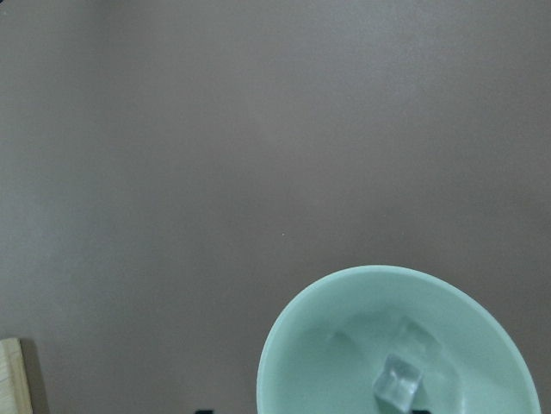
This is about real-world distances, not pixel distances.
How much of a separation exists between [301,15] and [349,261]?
192 mm

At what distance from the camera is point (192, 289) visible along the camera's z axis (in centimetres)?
29.7

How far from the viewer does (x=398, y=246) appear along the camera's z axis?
254 millimetres

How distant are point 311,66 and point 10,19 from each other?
0.35 m

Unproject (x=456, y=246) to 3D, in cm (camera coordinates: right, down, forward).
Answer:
(11.0, 2.5, 24.3)

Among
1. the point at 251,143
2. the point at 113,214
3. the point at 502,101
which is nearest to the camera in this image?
the point at 502,101

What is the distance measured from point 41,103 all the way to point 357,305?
0.36 m

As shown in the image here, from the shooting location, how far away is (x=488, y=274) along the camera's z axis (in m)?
0.23

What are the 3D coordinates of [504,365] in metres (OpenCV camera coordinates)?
(0.104, 0.073, 0.182)

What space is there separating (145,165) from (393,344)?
0.769 feet

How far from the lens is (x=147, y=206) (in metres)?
0.32

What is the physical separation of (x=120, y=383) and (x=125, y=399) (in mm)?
12

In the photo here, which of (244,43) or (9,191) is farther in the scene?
(9,191)

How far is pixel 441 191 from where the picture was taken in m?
0.25

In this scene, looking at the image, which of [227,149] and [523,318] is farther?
[227,149]

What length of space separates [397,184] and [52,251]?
0.971 ft

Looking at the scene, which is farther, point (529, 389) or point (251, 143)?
point (251, 143)

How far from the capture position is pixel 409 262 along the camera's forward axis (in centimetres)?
25.0

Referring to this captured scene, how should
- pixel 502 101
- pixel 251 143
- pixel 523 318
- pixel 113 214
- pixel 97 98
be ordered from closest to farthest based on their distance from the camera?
1. pixel 523 318
2. pixel 502 101
3. pixel 251 143
4. pixel 113 214
5. pixel 97 98

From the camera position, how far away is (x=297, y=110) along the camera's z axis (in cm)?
29.5

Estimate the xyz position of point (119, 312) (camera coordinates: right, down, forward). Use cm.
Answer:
(-12.4, 8.4, 31.5)

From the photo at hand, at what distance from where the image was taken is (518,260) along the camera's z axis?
0.23 meters

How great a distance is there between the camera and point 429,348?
0.739 feet
